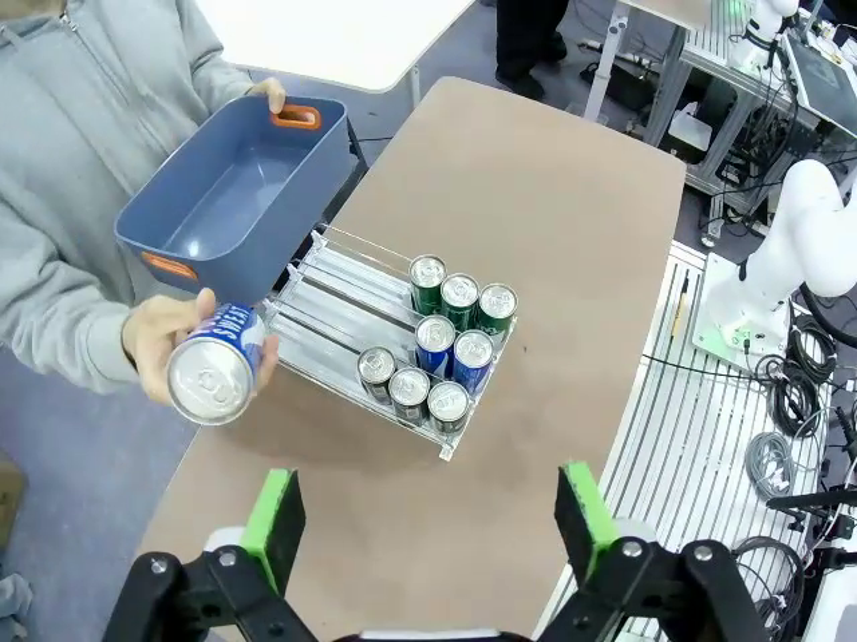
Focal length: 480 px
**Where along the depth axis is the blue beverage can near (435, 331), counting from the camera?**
0.615 meters

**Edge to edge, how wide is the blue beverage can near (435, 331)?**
0.044 meters

